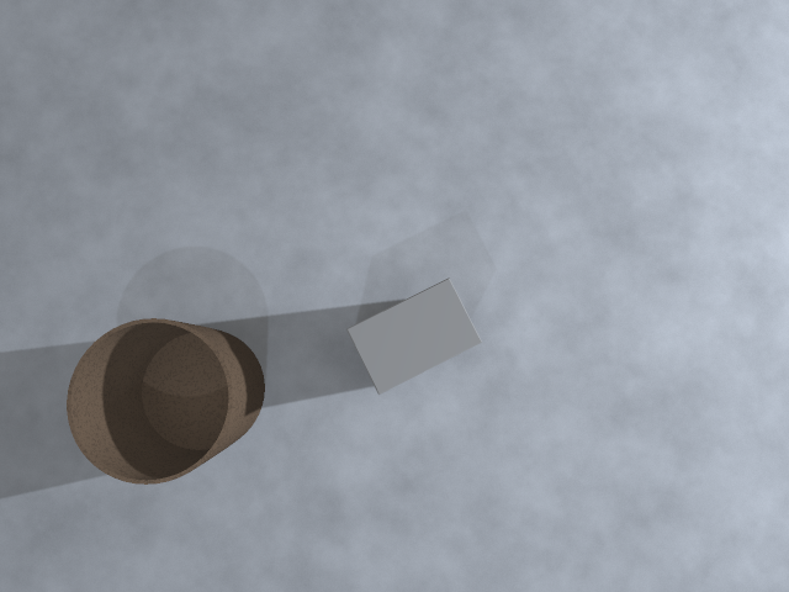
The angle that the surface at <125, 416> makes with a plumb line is 1 deg.
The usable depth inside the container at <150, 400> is 10.9cm.
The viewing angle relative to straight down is 6 deg.
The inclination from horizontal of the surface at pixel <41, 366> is 0 deg.
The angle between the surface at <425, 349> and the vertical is 90 deg.
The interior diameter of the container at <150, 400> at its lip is 10.0cm.
